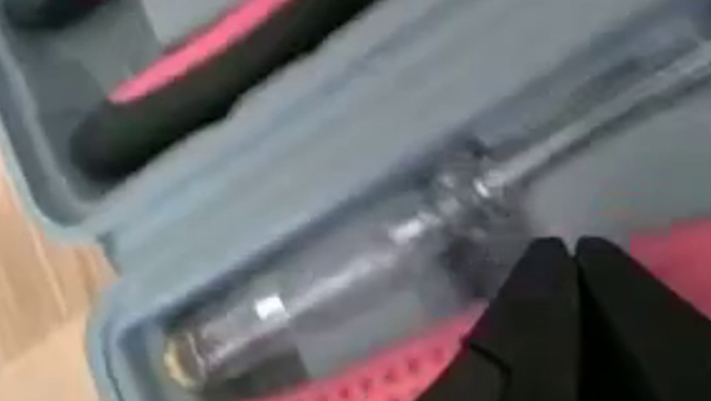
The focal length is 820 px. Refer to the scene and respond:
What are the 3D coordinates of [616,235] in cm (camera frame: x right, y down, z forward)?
(3.9, 0.5, 11.9)

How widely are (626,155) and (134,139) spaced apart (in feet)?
0.311

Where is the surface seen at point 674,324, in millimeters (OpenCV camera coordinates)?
(31, 12, 76)

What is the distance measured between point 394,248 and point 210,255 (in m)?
0.034

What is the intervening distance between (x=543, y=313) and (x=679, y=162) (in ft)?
0.146

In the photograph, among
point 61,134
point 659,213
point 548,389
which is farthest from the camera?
point 61,134

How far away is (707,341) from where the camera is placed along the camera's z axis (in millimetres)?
72

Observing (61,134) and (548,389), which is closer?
(548,389)

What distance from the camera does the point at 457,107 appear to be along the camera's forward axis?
0.123m

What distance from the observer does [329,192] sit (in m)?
0.136

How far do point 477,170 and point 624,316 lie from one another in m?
0.051

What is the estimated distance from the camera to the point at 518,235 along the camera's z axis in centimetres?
12.7

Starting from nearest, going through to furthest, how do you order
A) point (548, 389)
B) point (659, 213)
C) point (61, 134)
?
point (548, 389), point (659, 213), point (61, 134)

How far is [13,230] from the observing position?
0.649ft

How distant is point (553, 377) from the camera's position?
6.7 centimetres

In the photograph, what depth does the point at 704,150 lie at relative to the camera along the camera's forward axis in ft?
0.355

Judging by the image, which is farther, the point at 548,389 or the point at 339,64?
the point at 339,64

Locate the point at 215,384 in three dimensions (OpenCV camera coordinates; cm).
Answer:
(-2.4, 3.3, 15.7)

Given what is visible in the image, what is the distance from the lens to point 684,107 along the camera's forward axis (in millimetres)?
109

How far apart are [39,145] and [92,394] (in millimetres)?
55

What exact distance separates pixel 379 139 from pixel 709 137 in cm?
5.1

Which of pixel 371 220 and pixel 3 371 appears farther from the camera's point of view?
pixel 3 371

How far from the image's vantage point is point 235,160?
148 mm
